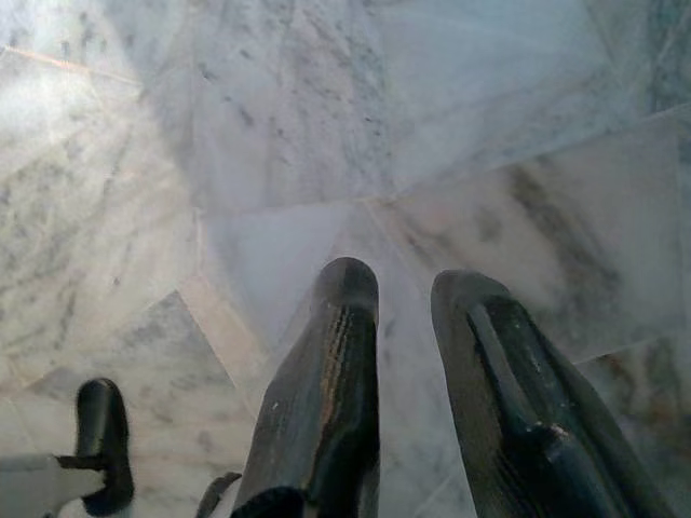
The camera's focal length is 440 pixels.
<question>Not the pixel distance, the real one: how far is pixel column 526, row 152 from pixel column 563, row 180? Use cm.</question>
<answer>approx 7.2 cm</answer>
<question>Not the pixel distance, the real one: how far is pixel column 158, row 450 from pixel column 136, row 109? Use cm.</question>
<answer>approx 54.0 cm</answer>
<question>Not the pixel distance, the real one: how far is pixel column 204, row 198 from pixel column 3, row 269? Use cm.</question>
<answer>approx 34.6 cm</answer>
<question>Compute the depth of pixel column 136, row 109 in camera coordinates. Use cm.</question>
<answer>Maybe 71.1 cm.</answer>
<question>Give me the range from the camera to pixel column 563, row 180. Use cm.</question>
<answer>That's 67.7 cm.</answer>
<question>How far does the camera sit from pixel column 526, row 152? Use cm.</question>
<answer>67.9 cm from the camera.</answer>
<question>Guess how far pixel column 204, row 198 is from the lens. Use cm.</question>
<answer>It's 69.2 cm away.</answer>
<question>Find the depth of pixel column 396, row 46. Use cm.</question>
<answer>About 69.7 cm from the camera.</answer>
